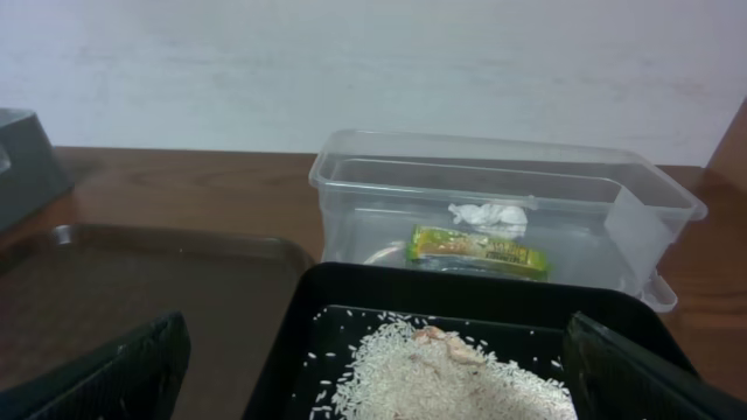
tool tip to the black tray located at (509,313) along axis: 17.5cm.
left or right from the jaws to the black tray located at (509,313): Right.
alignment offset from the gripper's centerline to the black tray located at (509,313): 11.3cm to the right, 13.6cm down.
